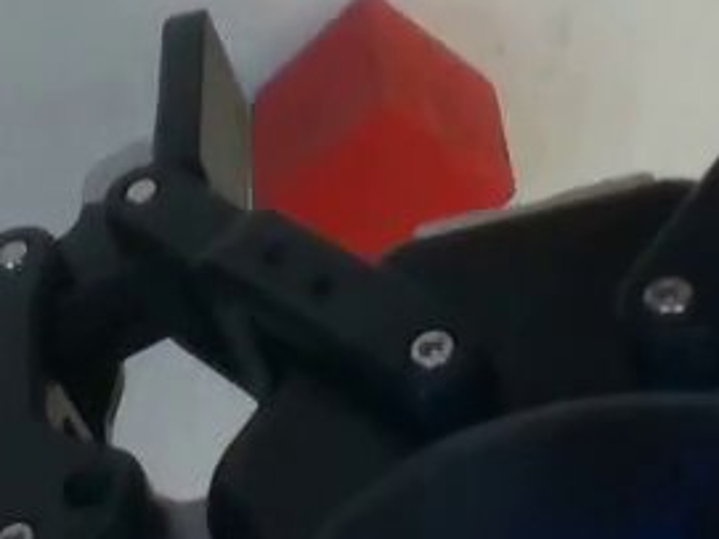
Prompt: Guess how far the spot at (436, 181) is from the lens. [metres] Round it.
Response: ~0.41 m

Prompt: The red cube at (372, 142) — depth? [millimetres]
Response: ~399 mm

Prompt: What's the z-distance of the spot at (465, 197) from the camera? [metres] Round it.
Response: ~0.41 m

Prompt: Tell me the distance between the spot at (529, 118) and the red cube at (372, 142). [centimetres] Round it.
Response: ~8 cm

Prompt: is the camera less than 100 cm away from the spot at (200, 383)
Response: Yep

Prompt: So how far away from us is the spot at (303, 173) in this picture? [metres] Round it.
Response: ~0.41 m

